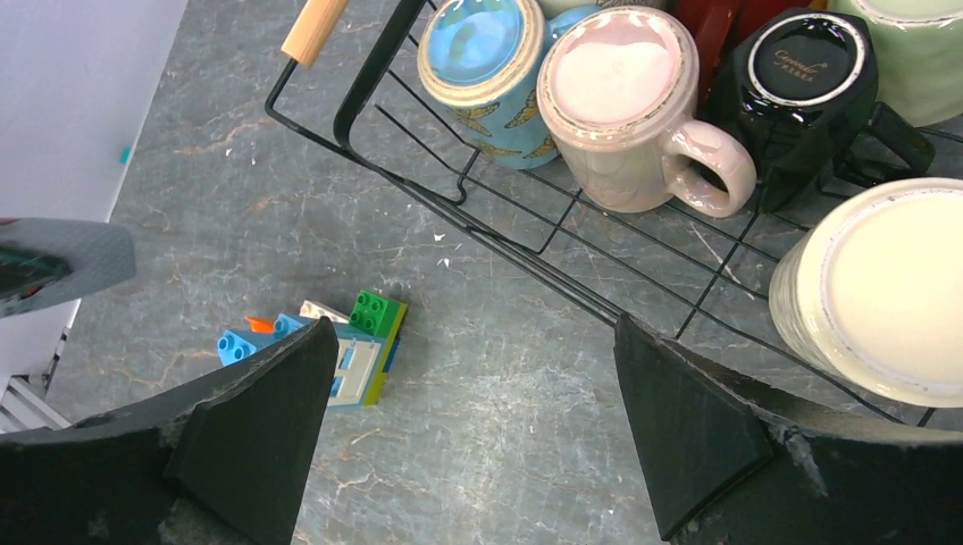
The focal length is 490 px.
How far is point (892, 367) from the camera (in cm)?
21.3
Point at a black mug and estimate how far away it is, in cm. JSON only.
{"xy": [794, 102], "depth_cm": 22.5}
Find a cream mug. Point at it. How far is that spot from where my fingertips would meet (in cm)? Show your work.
Where the fingertips would meet: at (473, 329), depth ≈ 15.0 cm
Cream mug: at (868, 278), depth ≈ 21.9 cm
Ahead = object depth − fingertip depth = 21.9 − 15.0 = 6.9 cm
Right of the fingertips ≈ 17.7 cm
Down from the fingertips ≈ -1.5 cm
Total distance = √(ahead² + right² + down²) = √(6.9² + 17.7² + (-1.5)²) = 19.1 cm
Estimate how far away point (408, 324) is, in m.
0.442
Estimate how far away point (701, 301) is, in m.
0.328
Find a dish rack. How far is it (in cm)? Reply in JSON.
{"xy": [670, 266], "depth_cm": 36.0}
